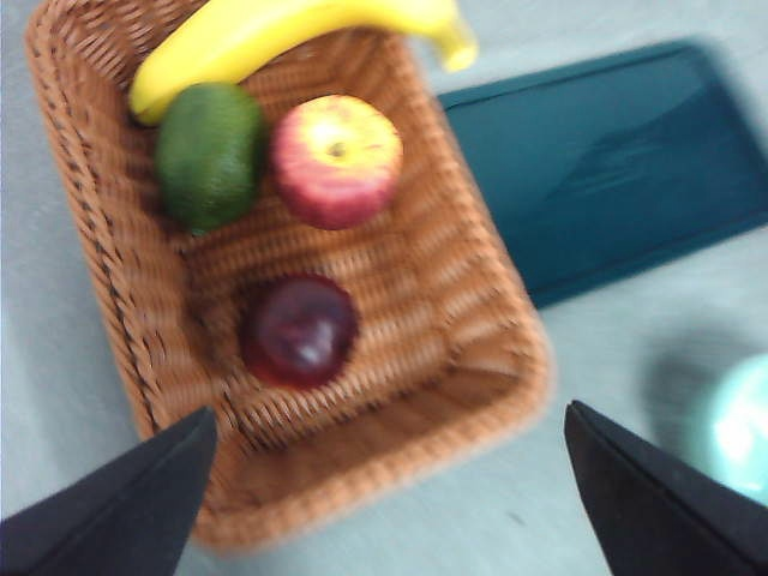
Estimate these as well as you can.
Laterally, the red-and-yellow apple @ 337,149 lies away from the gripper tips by 2.9 centimetres left.
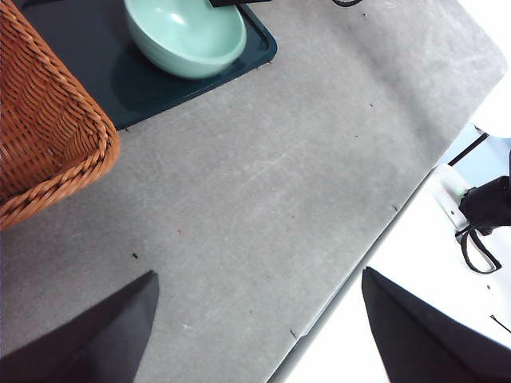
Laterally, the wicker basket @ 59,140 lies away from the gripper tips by 16.4 centimetres left.
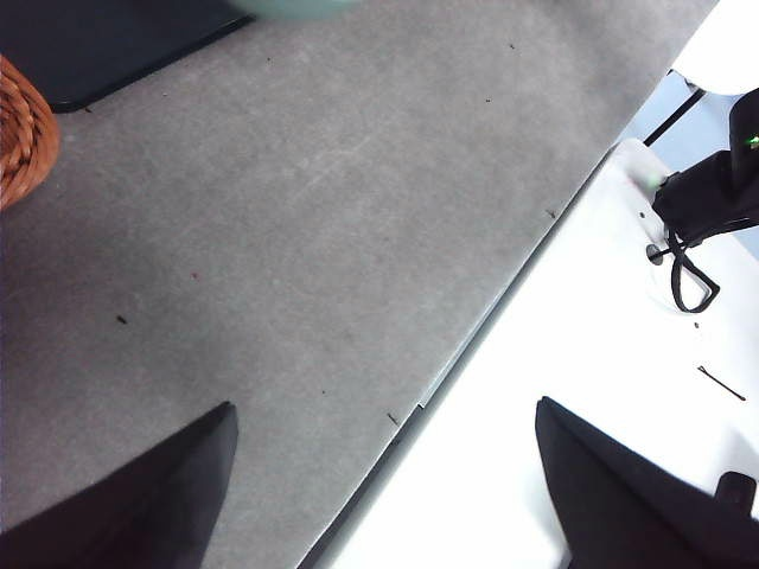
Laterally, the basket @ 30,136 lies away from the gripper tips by 14.9 centimetres left.
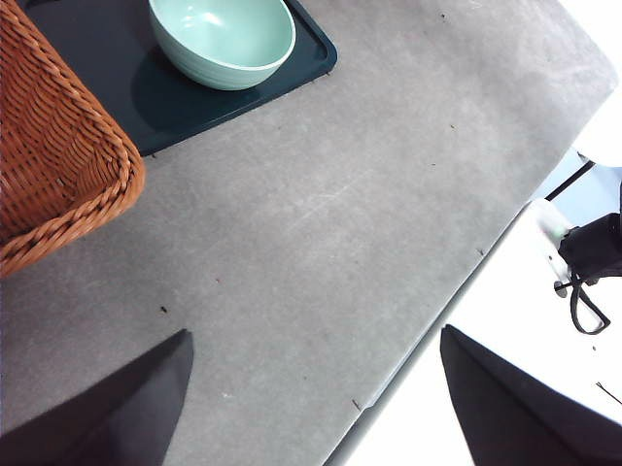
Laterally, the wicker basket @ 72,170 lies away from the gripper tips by 16.4 centimetres left.
